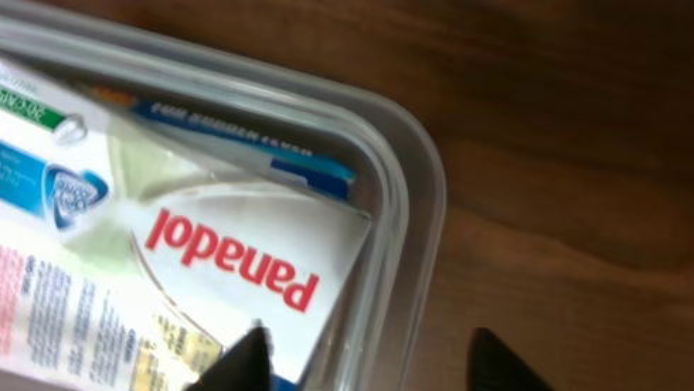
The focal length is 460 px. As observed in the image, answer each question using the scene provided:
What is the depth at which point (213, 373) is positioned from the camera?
0.239 feet

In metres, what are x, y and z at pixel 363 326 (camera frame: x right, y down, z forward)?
(0.007, 0.054, 0.189)

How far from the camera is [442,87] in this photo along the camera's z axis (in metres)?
0.180

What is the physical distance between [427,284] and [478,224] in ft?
0.105

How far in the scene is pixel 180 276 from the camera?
0.144 m

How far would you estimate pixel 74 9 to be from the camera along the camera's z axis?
187 mm

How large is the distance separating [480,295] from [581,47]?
107 millimetres

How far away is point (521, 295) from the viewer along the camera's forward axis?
185 millimetres

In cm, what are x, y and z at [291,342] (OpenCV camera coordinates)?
(-1.7, 4.6, 14.4)

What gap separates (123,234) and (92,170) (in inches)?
0.82

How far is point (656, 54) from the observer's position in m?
0.174

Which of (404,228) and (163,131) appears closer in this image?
(163,131)

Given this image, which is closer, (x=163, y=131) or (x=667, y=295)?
(x=163, y=131)

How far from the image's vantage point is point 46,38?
18.9 centimetres

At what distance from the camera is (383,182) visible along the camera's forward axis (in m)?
0.185

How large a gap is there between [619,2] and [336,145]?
0.408 ft

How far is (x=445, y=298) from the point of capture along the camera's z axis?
0.615 feet

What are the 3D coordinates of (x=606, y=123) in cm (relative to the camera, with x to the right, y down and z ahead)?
(10.4, -2.9, 17.7)

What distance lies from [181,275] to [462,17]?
13.9 centimetres

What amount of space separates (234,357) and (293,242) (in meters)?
0.066
